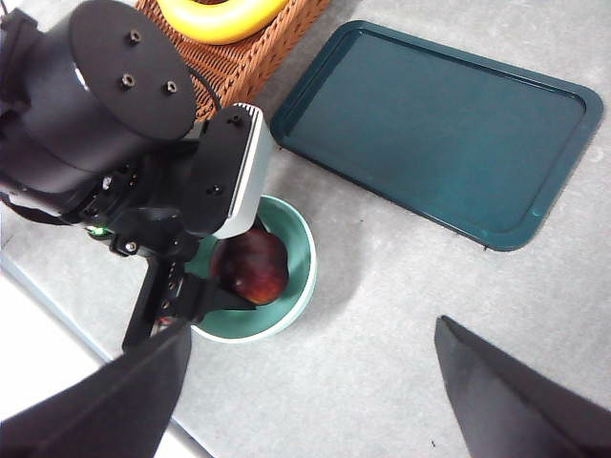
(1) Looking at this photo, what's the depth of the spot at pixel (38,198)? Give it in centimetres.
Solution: Approx. 20.2 cm
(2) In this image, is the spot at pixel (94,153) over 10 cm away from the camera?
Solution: Yes
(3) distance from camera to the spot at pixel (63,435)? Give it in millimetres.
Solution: Approx. 70 mm
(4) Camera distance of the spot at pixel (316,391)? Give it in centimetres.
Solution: Approx. 33.7 cm
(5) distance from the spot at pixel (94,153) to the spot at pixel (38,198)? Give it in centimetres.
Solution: Approx. 5.2 cm
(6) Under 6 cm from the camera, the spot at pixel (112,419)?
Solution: No
